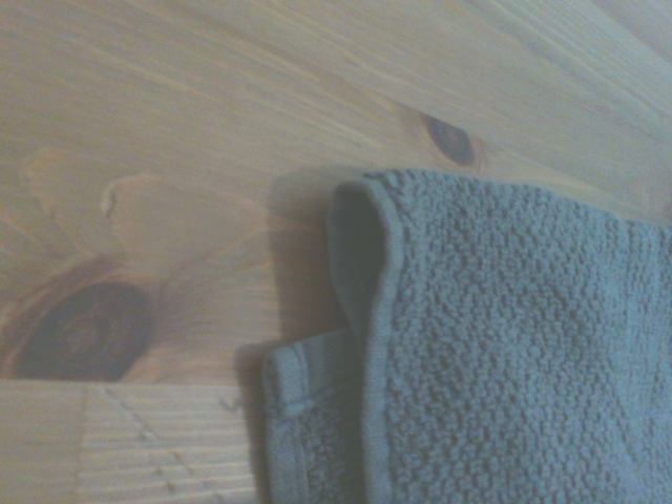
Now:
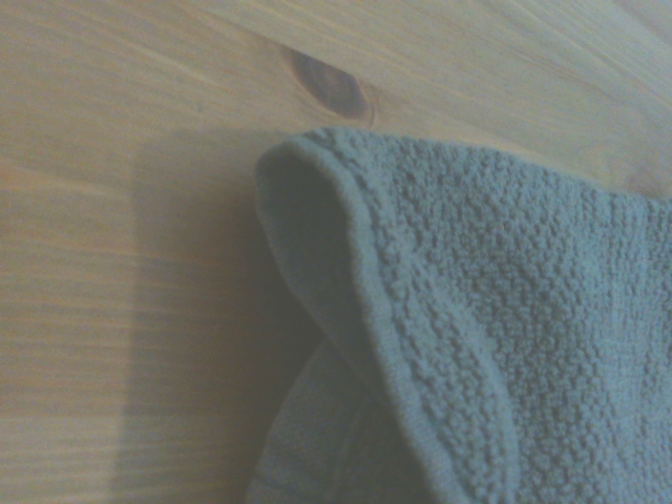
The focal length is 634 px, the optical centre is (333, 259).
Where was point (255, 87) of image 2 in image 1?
[404, 146]
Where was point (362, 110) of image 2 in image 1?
[473, 159]
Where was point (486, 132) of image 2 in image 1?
[559, 172]
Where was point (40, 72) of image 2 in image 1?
[282, 146]
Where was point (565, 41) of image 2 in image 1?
[617, 90]
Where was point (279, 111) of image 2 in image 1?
[420, 164]
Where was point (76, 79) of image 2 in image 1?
[301, 149]
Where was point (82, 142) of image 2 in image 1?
[307, 194]
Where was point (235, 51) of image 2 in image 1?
[391, 120]
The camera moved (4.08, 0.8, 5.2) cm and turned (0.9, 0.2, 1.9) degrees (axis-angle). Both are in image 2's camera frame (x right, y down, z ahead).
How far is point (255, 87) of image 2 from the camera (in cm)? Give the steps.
In image 1: (404, 146)
Lens distortion: small
Corrected for the turn = (404, 146) rotated by (-0.9, -0.2, -1.9) degrees = (398, 154)
Disparity in x = 398 - 255 = 143 px
Pixels from centre = 398 - 333 = 65 px
Depth = (focal length × move right - pixels from centre × move ahead) / disparity = (634 × 4.08 - 65 × 5.2) / 143 = (2586.72 - 338) / 143 = 2248.72 / 143 = 15.7 cm
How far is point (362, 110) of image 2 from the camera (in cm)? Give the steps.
In image 1: (473, 159)
Lens distortion: small
Corrected for the turn = (473, 159) rotated by (-0.9, -0.2, -1.9) degrees = (467, 165)
Disparity in x = 467 - 362 = 105 px
Pixels from centre = 467 - 333 = 134 px
Depth = (focal length × move right - pixels from centre × move ahead) / disparity = (634 × 4.08 - 134 × 5.2) / 105 = (2586.72 - 696.8) / 105 = 1889.92 / 105 = 18.0 cm
